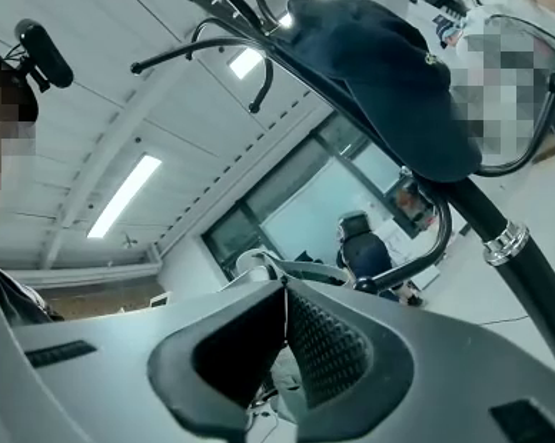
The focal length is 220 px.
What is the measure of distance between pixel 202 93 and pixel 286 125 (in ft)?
4.850

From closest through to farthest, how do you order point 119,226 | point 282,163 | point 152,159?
point 152,159, point 119,226, point 282,163

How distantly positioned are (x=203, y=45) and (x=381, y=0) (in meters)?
3.351

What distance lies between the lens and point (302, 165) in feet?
10.912

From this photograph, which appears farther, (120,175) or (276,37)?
(120,175)

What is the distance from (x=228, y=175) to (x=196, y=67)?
6.033 feet

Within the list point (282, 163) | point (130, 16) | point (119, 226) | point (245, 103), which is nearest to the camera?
point (130, 16)

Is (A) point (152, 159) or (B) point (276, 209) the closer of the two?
(A) point (152, 159)

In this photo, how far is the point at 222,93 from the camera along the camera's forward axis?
197.4 centimetres

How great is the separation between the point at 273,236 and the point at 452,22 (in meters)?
4.894

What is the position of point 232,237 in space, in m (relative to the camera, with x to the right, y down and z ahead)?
(-0.756, 0.286, 3.663)

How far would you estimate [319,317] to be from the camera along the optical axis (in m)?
0.089

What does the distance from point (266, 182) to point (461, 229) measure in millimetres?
2885

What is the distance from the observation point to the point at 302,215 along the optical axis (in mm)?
3302

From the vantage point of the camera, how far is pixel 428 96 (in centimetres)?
12.8

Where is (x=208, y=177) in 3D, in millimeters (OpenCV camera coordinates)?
(-1055, -636, 3148)

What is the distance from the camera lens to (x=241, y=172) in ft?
10.515

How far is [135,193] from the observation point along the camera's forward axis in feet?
6.109

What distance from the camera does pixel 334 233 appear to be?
3.135m

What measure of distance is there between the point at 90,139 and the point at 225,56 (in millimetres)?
1435

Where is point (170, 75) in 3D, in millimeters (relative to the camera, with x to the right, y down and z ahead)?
(-833, -1073, 1307)

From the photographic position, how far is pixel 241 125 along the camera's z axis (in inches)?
102.14

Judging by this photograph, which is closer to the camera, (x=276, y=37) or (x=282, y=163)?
(x=276, y=37)
